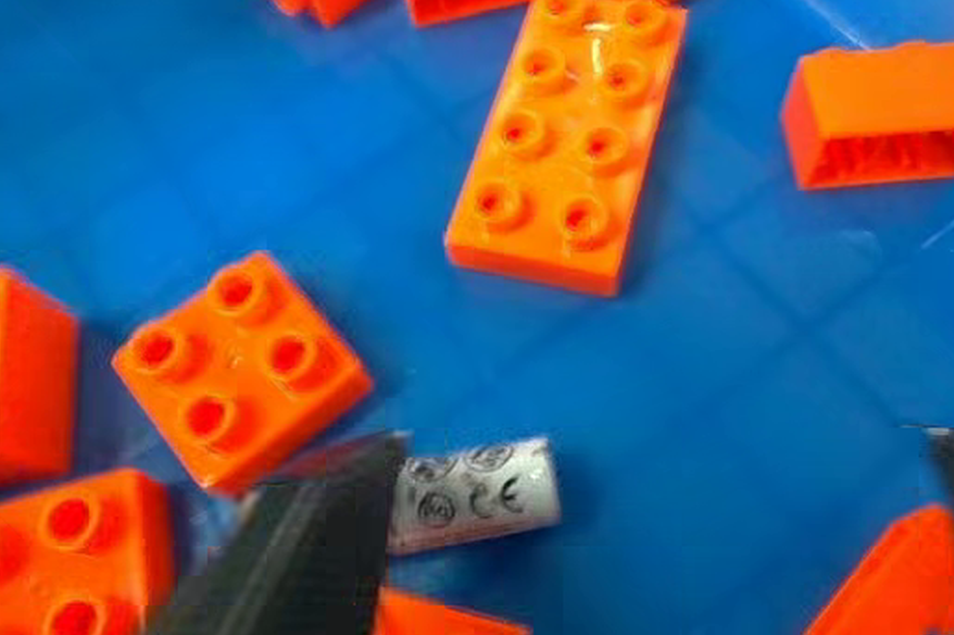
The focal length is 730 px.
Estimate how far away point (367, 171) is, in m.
0.150
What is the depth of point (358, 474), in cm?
8.3
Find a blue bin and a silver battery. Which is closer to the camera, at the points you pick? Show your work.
Blue bin: pixel (169, 128), depth ≈ 15.6 cm
Silver battery: pixel (499, 489), depth ≈ 11.8 cm
Depths: 11.8 < 15.6
Closer to the camera: silver battery
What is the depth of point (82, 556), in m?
0.113
